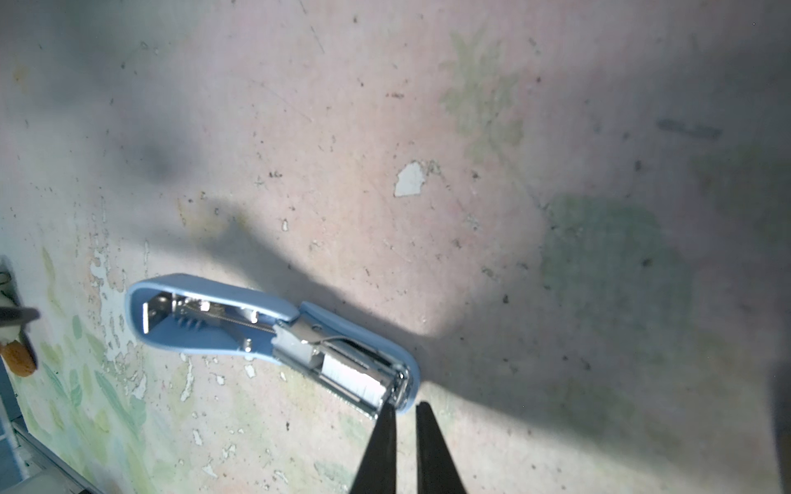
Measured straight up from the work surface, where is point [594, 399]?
~0.0 inches
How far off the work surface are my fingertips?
~0.7 inches
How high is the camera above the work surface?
~3.6 inches
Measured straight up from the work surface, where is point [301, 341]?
~0.7 inches
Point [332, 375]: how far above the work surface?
~0.6 inches
